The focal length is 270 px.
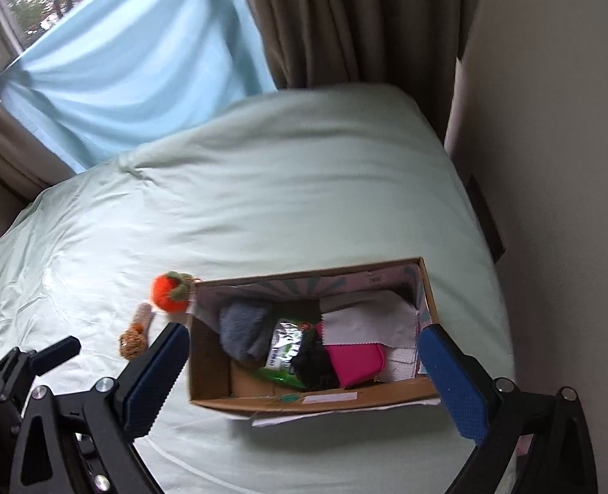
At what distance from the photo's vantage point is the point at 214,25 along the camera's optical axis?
24.39 inches

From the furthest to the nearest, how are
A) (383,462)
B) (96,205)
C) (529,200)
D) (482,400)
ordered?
(96,205), (529,200), (383,462), (482,400)

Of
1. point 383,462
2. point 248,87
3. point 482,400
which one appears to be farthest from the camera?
point 248,87

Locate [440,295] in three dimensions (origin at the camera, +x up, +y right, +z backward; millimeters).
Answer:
(-73, 209, -375)

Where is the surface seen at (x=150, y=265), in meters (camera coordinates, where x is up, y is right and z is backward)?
(-0.040, -0.334, -0.527)

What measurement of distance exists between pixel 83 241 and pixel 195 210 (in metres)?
0.43

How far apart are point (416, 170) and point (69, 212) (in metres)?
1.10

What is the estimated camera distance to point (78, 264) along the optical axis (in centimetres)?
58.4

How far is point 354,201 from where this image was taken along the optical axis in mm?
485

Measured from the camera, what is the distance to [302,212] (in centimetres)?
49.9

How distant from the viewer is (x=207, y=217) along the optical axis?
545 mm

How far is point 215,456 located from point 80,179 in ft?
3.50

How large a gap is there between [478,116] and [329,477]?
2.702 ft

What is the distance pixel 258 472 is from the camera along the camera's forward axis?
304mm

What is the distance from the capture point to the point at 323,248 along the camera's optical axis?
457mm

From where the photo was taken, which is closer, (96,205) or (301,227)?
(301,227)

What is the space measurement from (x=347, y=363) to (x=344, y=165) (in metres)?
0.37

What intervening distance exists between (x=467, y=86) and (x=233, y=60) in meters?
0.74

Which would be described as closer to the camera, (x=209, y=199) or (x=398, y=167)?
(x=398, y=167)

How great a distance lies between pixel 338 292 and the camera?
377 mm

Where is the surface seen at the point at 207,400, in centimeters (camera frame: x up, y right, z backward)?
(-20.0, -12.6, -29.7)

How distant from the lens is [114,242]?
58.5 cm
